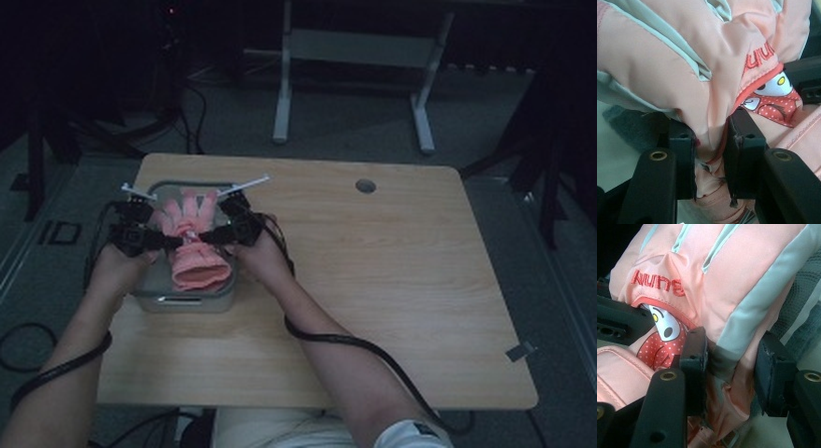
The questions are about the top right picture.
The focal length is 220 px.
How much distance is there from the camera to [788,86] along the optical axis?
10.1cm

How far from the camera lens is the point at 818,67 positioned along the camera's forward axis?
0.107 m

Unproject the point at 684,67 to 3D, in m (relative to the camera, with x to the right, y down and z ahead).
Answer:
(-0.009, -0.015, 0.075)

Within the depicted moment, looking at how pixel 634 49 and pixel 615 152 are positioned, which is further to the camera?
pixel 615 152

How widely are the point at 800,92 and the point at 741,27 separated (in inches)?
1.65

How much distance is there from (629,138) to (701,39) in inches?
4.39

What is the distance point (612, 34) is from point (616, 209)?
0.172 feet

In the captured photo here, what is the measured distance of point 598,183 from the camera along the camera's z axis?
0.493 ft

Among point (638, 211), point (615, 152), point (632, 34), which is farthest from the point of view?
point (615, 152)

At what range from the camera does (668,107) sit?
7.7 centimetres

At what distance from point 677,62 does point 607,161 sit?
11.8 cm

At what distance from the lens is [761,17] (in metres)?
0.091

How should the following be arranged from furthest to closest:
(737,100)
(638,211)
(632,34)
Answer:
(737,100) → (632,34) → (638,211)

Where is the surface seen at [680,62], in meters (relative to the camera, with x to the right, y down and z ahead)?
(-0.010, -0.017, 0.075)

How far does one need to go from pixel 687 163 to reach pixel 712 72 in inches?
1.34

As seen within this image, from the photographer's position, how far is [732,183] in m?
0.081

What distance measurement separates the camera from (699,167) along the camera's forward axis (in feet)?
0.313

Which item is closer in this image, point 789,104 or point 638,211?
point 638,211

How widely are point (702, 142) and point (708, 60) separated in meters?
0.031

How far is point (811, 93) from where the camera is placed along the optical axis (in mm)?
107

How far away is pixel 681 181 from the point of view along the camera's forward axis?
8.0cm

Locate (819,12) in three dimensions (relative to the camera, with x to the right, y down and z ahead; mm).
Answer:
(77, -70, 162)

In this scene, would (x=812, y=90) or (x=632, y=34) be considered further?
(x=812, y=90)
